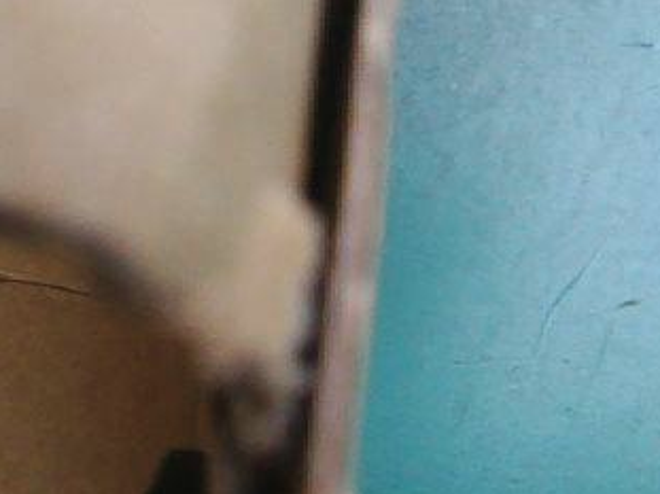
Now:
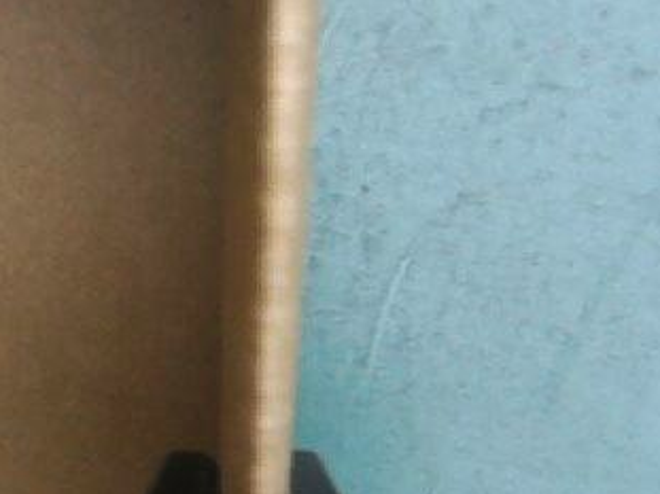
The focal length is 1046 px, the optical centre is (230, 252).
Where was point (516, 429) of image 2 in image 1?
out of view
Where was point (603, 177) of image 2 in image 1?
out of view
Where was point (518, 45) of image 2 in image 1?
out of view
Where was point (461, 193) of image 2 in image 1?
out of view
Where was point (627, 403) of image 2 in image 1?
out of view
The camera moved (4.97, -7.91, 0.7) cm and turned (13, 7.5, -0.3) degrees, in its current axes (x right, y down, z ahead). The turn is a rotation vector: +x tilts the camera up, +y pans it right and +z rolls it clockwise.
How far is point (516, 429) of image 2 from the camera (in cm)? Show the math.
Same point in image 1: out of view, so can't triangulate
Depth by eye ≈ 23.2 cm
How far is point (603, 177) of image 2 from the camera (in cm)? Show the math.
Same point in image 1: out of view, so can't triangulate
Depth by eye ≈ 23.5 cm
